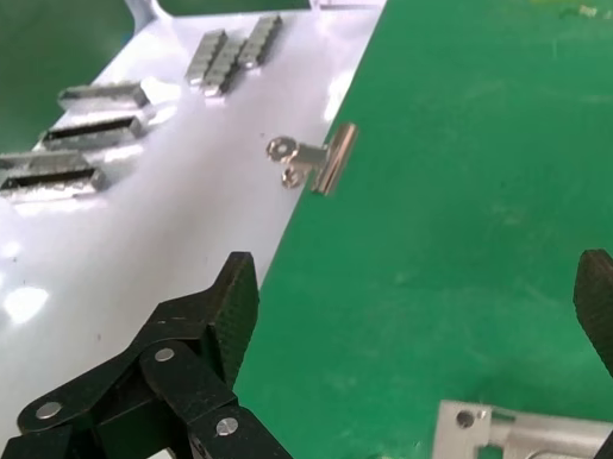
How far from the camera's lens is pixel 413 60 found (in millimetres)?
445

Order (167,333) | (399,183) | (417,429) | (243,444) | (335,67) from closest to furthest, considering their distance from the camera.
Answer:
(243,444) → (167,333) → (417,429) → (399,183) → (335,67)

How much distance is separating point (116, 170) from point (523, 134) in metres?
0.456

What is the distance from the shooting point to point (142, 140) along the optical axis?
64.8cm

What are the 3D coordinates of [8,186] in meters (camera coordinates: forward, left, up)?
(0.641, 0.335, 0.049)

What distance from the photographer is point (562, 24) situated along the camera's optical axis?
42.6cm

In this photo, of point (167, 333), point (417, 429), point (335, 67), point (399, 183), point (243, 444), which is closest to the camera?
point (243, 444)

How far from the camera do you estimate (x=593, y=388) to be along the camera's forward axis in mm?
240

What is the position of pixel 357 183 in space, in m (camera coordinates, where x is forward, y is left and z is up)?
(0.368, -0.037, 0.033)

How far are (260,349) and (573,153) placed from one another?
0.244 m

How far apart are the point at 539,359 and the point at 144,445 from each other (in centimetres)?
21.3

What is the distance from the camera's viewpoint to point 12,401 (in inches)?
18.73

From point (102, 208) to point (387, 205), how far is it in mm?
363

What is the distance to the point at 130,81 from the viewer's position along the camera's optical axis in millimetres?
704

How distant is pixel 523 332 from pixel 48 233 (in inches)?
20.10

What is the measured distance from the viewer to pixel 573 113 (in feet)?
1.176

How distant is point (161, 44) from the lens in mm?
799

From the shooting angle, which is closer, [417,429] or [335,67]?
[417,429]

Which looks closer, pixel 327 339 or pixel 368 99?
pixel 327 339

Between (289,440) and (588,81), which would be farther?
(588,81)

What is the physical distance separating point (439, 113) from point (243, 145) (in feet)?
0.877

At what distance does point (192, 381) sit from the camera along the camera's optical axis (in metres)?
0.104

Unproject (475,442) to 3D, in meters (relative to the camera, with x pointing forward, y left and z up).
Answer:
(0.211, -0.072, -0.091)
